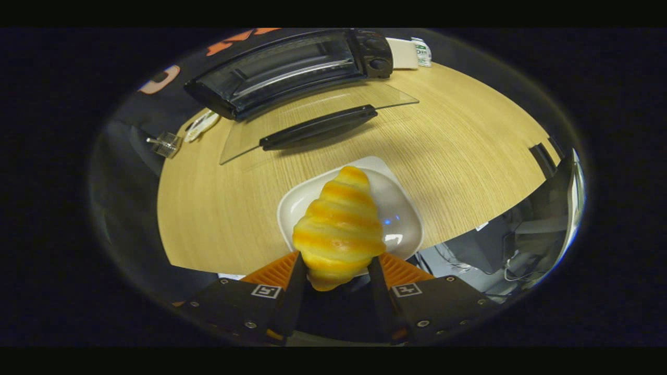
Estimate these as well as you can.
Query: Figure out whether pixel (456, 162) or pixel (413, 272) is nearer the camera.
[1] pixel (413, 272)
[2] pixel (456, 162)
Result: 1
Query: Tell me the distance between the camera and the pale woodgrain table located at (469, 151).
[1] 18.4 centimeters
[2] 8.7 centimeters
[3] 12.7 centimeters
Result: 1
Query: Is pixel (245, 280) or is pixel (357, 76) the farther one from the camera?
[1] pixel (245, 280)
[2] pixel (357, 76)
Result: 2
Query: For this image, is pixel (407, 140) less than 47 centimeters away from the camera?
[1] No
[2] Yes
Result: 2
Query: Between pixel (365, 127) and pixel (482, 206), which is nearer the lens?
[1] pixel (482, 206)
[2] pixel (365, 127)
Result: 1
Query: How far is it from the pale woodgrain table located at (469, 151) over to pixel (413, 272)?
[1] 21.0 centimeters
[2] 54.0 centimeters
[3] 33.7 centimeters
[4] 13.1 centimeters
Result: 1
